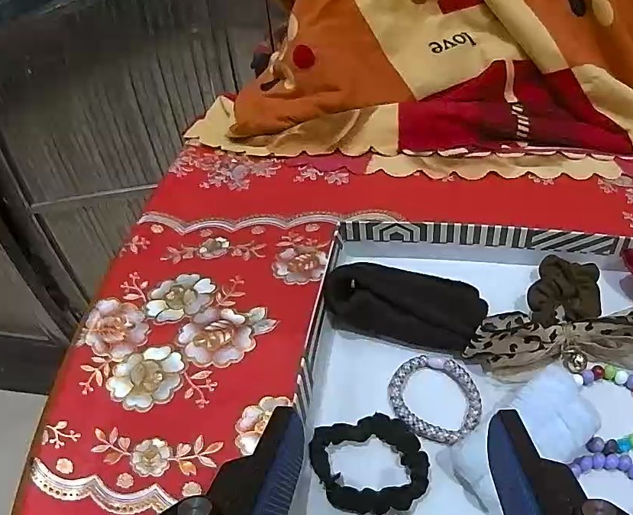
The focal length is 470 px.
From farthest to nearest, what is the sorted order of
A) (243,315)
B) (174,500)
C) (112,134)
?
(112,134) > (243,315) > (174,500)

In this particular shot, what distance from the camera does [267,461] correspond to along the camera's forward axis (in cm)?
9.3

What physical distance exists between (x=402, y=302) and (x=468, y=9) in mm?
418

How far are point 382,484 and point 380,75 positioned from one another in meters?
0.45

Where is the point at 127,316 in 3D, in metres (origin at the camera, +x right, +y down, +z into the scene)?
(-0.159, 0.045, 0.369)

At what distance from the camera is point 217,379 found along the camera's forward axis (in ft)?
1.04

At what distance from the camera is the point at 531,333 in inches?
10.74

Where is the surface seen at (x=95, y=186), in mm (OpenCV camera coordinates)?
(-505, -169, 983)

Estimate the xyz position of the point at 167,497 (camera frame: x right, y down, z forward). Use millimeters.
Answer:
(-98, 145, 256)

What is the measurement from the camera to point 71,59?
768mm

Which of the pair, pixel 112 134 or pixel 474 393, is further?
pixel 112 134

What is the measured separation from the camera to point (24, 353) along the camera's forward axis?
1.45 metres

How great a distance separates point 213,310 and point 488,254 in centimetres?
22.0

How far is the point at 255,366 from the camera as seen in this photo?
32.2 centimetres

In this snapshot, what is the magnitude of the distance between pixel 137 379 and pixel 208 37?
0.62m

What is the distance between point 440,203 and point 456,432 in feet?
0.77

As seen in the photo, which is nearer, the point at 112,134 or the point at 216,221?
the point at 216,221

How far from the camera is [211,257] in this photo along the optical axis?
0.41 metres

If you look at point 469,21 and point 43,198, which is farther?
point 43,198

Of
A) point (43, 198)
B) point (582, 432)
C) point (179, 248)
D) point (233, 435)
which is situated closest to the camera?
point (582, 432)

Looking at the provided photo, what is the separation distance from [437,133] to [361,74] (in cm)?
12.1

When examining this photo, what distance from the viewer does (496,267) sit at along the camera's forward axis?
1.145 feet

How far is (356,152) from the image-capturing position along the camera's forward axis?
0.50 m
